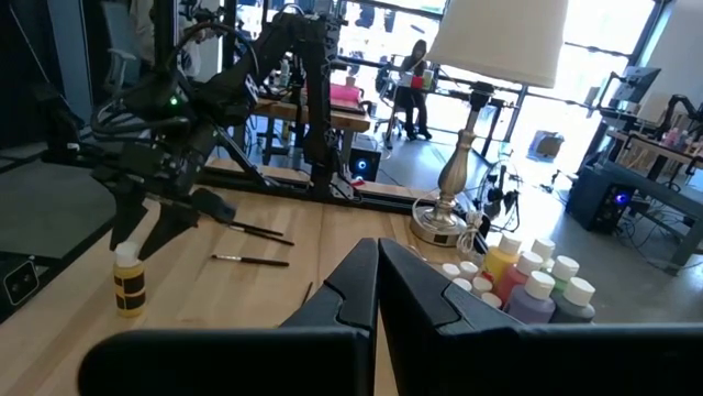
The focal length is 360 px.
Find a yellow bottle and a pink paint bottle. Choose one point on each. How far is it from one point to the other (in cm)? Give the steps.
Yellow bottle: pixel (501, 256), depth ≈ 50.2 cm
Pink paint bottle: pixel (516, 276), depth ≈ 46.4 cm
Offset across the image ≈ 2.0 cm
Depth offset = 50.2 − 46.4 = 3.8 cm
Distance = √(offset across the image² + depth offset²) = √(2.0² + 3.8²) = 4.3 cm
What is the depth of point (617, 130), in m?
3.445
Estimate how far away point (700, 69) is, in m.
3.438
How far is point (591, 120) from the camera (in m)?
4.112
